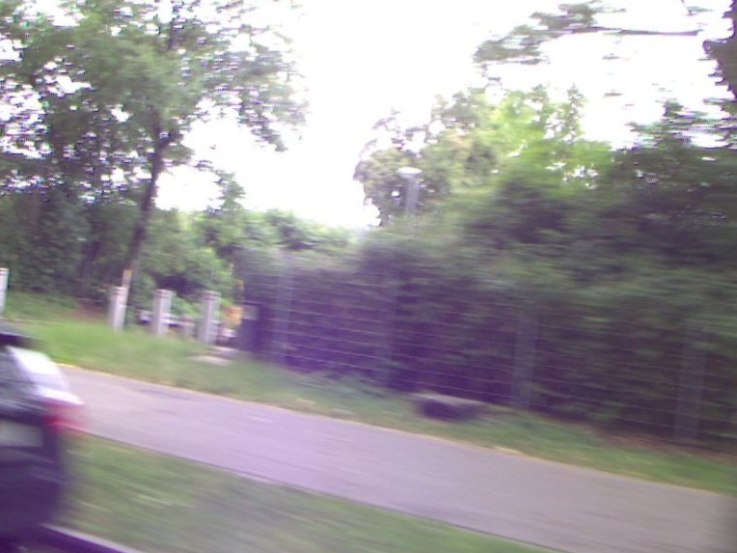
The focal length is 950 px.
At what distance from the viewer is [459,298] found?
15951 millimetres

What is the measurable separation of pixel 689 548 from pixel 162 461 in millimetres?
4640

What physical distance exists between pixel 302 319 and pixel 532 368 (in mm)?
4420

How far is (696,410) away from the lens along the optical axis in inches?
559

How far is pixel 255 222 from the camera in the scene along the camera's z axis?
1503 inches

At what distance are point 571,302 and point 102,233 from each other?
67.7 ft

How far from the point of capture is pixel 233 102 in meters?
28.4

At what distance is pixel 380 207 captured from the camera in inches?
1782

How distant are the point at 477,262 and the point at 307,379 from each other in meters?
3.76

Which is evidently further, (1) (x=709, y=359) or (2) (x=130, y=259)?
(2) (x=130, y=259)

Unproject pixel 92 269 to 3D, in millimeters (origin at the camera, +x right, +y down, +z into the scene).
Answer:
(-10236, -231, 34483)

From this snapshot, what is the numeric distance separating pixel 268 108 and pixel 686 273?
1714 centimetres

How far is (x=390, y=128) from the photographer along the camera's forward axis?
51892 mm

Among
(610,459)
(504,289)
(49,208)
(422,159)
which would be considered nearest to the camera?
(610,459)

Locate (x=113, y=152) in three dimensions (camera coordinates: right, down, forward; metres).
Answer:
(-8.94, -4.13, 32.78)

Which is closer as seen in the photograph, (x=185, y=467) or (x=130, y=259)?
(x=185, y=467)

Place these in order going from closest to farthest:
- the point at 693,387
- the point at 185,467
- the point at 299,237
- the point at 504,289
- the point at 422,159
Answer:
the point at 185,467, the point at 693,387, the point at 504,289, the point at 299,237, the point at 422,159

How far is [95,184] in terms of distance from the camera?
32516mm

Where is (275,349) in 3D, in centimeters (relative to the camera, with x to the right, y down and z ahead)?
(-183, 137, 1837)

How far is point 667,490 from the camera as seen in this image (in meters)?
10.6

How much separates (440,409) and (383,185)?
104ft

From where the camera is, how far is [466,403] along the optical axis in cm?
1402

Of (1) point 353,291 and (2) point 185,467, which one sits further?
(1) point 353,291
